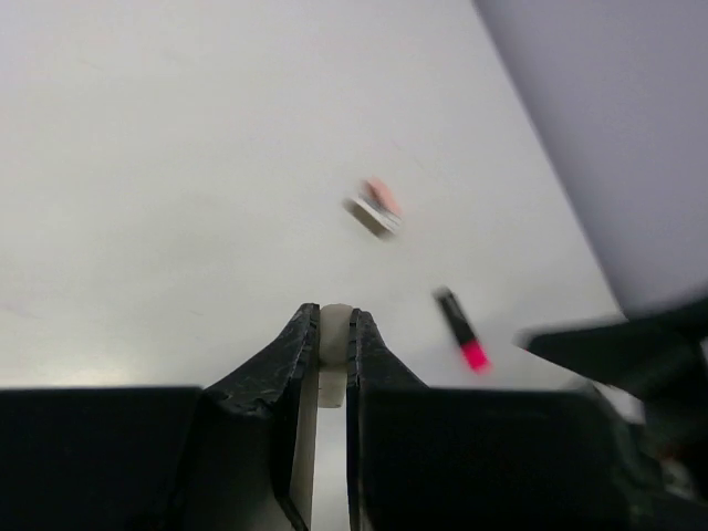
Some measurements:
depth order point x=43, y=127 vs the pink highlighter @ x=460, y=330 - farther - the pink highlighter @ x=460, y=330
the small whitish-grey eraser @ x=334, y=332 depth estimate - 13.8 cm
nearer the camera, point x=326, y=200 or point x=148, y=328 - point x=148, y=328
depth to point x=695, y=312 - 21.9 cm
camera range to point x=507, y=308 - 58.6 cm
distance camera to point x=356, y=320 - 12.8 cm
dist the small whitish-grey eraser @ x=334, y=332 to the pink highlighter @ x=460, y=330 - 41.6 cm
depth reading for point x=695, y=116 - 56.9 cm
